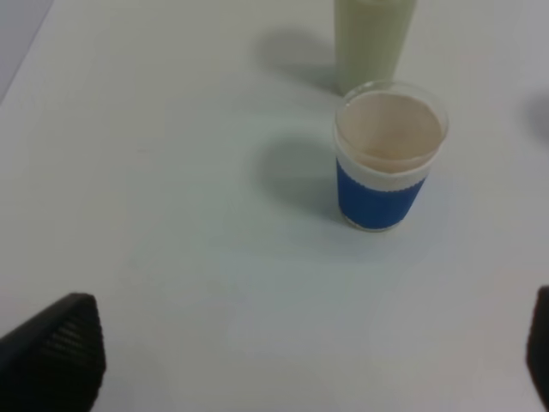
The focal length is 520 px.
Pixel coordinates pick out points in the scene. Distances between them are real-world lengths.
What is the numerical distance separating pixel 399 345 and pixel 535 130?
0.246m

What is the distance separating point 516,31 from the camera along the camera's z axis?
55.2cm

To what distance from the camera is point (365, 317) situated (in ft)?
1.216

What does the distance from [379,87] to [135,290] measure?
229 mm

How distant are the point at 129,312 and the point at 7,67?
1.618ft

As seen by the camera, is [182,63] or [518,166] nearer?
[518,166]

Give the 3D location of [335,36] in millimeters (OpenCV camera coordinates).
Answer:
(50, -152, 459)

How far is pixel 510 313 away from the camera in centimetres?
10.8

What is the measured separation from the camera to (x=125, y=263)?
0.398 metres

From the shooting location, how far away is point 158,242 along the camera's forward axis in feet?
1.342

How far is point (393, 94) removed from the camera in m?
0.366

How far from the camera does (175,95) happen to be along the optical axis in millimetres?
506

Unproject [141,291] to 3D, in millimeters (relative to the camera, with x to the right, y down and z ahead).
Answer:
(-100, 60, 382)

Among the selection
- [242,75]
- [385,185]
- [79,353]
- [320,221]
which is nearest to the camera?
[79,353]

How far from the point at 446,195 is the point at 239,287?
188mm

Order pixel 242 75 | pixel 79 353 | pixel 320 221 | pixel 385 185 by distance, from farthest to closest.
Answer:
pixel 242 75 > pixel 320 221 > pixel 385 185 > pixel 79 353

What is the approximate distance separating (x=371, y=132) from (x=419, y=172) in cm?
6.1

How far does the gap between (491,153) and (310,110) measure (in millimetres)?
165

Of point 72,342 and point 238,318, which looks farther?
point 238,318

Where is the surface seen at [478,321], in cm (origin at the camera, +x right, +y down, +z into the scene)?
(13.9, 7.8, 36.6)

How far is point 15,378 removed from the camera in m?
0.081

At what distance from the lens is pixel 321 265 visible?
1.298ft
